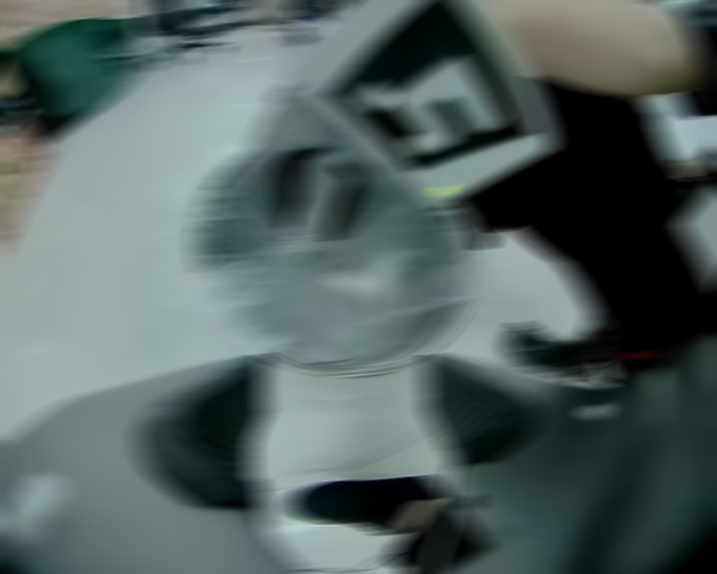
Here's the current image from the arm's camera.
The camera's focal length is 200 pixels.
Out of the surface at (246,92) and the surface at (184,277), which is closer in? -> surface at (184,277)
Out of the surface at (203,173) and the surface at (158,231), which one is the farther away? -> surface at (203,173)
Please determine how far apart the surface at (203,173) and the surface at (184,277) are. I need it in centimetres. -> 33.9
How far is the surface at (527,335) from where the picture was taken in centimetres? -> 48.7
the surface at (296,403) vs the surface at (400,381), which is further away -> surface at (400,381)
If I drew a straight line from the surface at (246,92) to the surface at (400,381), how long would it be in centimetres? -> 131.2
